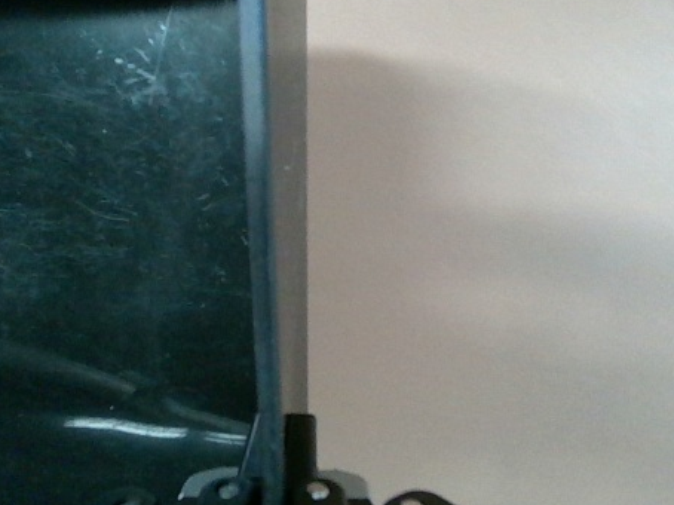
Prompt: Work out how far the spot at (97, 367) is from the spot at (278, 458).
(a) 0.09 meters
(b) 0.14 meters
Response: b

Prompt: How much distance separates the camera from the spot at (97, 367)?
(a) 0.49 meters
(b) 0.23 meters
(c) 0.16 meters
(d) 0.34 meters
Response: b

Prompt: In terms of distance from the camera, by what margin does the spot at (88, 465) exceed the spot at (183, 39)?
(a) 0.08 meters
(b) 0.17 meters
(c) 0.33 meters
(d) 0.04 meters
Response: d

